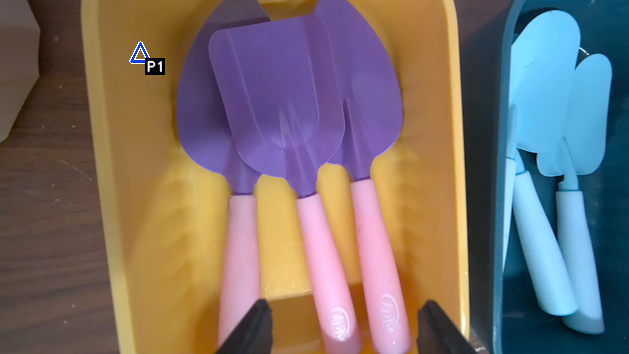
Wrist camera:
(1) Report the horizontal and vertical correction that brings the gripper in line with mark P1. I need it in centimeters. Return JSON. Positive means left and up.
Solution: {"left_cm": 9.8, "up_cm": 6.3}
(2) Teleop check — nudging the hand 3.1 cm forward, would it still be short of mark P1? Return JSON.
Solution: {"result": true}
